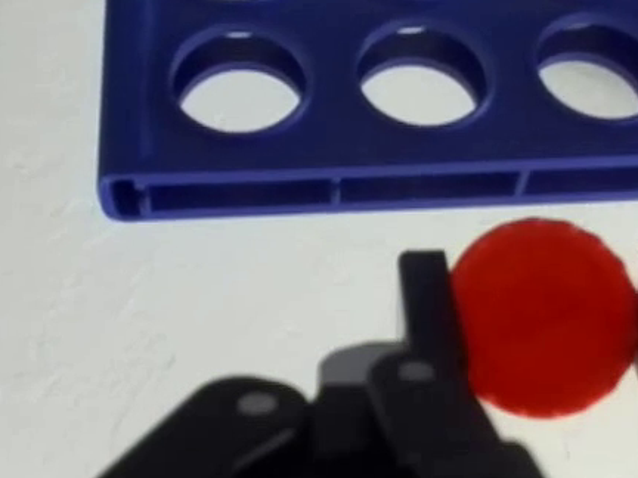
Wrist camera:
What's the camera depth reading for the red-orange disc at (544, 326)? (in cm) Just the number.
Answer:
16.3
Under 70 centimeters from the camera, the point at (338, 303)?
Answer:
yes
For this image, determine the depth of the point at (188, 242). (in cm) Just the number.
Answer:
33.9
